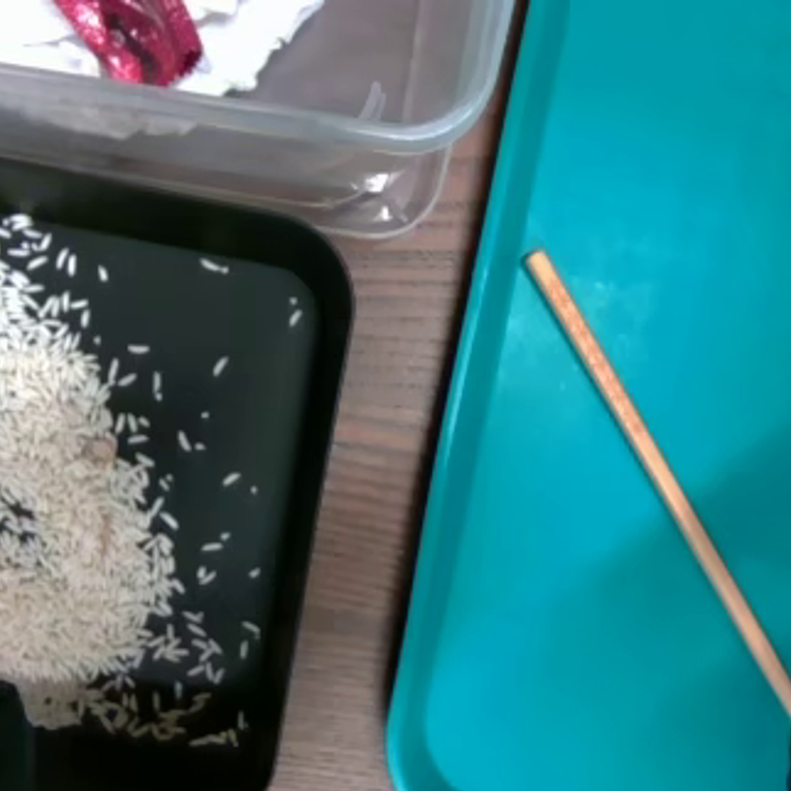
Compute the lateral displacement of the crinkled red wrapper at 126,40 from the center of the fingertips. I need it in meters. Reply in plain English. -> That's 0.081 m left.
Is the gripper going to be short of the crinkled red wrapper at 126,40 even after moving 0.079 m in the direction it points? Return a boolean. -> true
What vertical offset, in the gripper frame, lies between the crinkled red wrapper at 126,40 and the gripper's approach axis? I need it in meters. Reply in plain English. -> Moving 0.076 m up aligns it.
